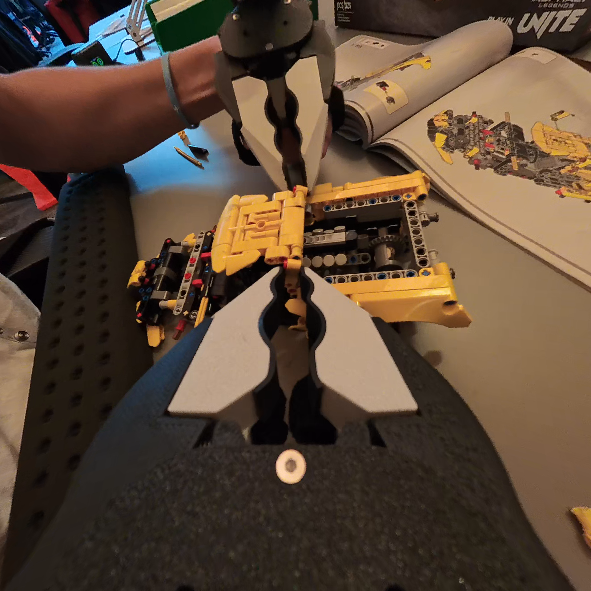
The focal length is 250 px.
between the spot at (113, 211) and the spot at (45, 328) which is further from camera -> The spot at (113, 211).
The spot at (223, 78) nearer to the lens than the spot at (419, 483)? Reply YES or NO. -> NO.
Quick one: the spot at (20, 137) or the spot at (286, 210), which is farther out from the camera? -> The spot at (20, 137).
